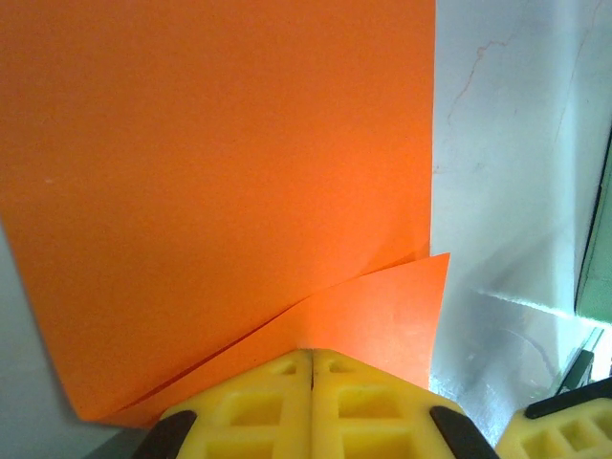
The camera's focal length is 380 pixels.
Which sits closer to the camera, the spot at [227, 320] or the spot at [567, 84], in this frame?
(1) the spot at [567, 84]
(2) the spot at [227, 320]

2

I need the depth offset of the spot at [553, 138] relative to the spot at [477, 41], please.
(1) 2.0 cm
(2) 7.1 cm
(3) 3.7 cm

2

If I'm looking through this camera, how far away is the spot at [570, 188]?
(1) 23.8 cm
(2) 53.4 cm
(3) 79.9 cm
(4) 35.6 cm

1

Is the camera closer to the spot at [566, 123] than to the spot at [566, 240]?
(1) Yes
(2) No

1

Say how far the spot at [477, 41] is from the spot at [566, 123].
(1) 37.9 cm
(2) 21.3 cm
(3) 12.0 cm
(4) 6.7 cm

3

